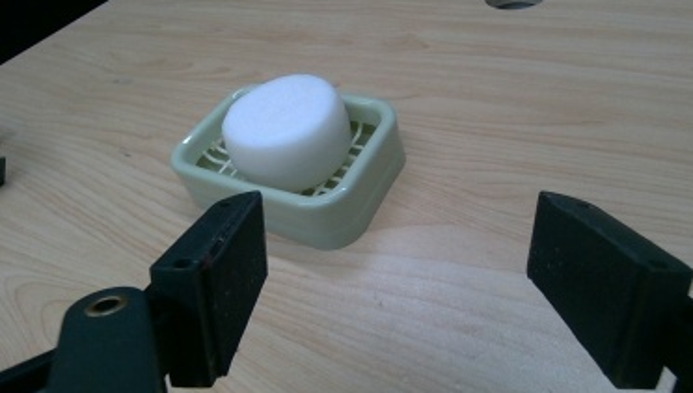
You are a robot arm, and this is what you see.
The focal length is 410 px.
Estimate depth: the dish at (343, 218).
7.7 in.

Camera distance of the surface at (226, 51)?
15.5 in.

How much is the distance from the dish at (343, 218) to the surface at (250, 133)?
2.5 in.

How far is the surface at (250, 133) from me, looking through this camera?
8.0 in.

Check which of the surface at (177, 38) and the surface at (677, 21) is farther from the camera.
The surface at (177, 38).

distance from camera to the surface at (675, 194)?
7.2 in.

